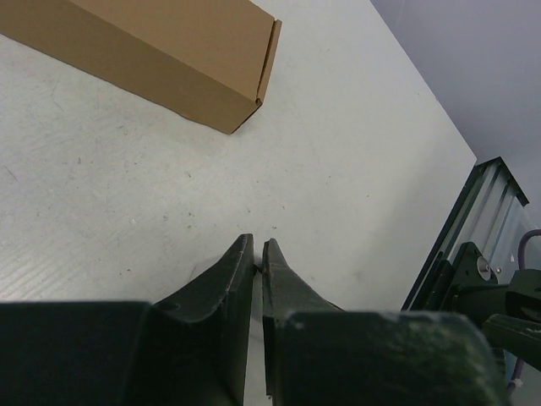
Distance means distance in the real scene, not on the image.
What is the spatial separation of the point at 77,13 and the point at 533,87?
557mm

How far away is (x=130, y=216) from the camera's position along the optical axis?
216 millimetres

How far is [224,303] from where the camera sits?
0.255 feet

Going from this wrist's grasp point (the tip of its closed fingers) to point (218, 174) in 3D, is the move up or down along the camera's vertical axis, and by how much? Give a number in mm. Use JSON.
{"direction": "up", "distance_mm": 42}

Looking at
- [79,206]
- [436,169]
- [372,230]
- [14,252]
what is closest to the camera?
[14,252]

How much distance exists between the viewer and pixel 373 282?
0.313 meters

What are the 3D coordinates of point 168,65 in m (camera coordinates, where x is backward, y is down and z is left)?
(-0.211, -0.090, 0.064)

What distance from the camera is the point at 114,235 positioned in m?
0.208

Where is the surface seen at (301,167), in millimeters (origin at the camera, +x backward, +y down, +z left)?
(-308, -37, -30)

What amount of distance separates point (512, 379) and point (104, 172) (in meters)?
0.467

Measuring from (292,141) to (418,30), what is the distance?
357 millimetres

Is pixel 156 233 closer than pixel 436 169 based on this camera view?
Yes

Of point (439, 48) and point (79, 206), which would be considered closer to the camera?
point (79, 206)

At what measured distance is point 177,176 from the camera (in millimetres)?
241

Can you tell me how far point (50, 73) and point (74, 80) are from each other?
0.014 m

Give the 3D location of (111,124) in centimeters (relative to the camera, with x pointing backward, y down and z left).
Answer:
(-22.6, -5.6, 10.8)

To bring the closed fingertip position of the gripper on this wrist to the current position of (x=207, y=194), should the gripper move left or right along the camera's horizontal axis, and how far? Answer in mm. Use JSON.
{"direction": "left", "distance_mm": 41}

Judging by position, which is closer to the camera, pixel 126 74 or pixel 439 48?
pixel 126 74

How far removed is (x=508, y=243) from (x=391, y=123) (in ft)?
0.855

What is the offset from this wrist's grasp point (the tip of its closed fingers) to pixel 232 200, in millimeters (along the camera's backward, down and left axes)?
(-110, -22, 23)

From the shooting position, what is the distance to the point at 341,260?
0.300 meters

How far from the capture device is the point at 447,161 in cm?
44.9

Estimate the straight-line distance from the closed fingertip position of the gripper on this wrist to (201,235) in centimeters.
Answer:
9.8

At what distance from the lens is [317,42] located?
1.228 ft

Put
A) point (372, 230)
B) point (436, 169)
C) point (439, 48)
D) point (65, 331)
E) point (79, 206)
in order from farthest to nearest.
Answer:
point (439, 48), point (436, 169), point (372, 230), point (79, 206), point (65, 331)

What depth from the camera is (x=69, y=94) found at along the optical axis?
21.7cm

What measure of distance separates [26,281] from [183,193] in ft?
0.348
